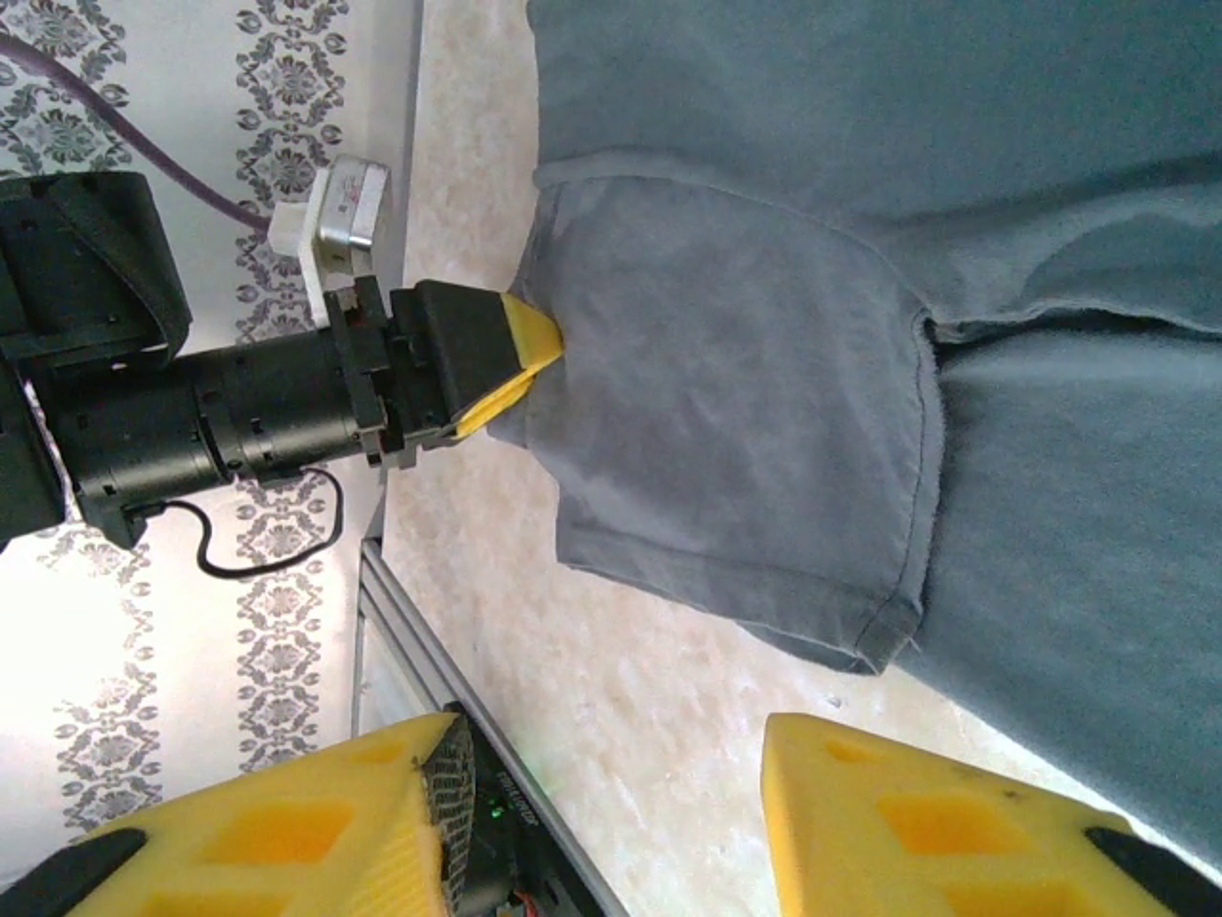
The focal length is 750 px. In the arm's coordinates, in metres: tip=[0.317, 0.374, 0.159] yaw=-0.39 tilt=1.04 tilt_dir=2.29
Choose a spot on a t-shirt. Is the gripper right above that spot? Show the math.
T-shirt: pixel (764, 383)
Spot straight below the gripper: (1132, 596)
Gap right in the picture ≈ -0.116 m
Gap up in the picture ≈ 0.055 m
Picture right, in the arm's axes = (cos(yaw), sin(yaw)) = (cos(-0.39), sin(-0.39)) = (0.925, -0.380)
Picture up, in the arm's axes = (-sin(yaw), cos(yaw)) = (0.380, 0.925)
Move = gap right * picture right + gap up * picture up = -0.116 * (0.925, -0.380) + 0.055 * (0.380, 0.925) = (-0.086, 0.095) m
Target = tip + move = (0.317, 0.374) + (-0.086, 0.095) = (0.231, 0.469) m
Distance to move = sqrt((-0.086)^2 + 0.095^2) = 0.128 m
Lined up (within 0.02 m)? 0.128 >= 0.02, so no
